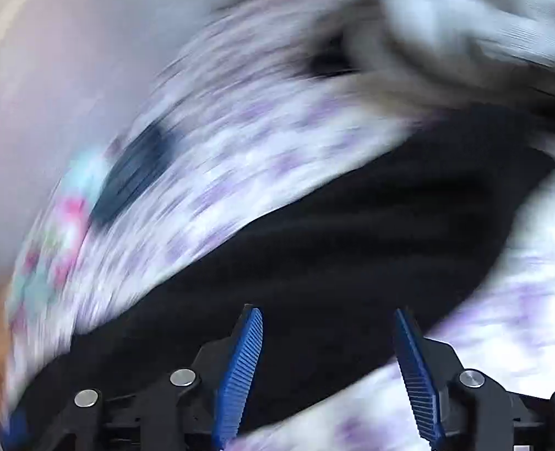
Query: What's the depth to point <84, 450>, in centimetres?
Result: 5.2 cm, roughly.
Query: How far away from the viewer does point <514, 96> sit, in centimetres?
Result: Looks like 16.1 cm.
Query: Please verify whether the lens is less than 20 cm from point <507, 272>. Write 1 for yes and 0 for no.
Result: 1
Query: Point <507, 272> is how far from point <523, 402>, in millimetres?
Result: Around 83 mm, point to point.
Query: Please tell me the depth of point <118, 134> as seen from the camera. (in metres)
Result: The depth is 0.917 m.
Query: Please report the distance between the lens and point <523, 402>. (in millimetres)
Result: Maybe 60 mm.
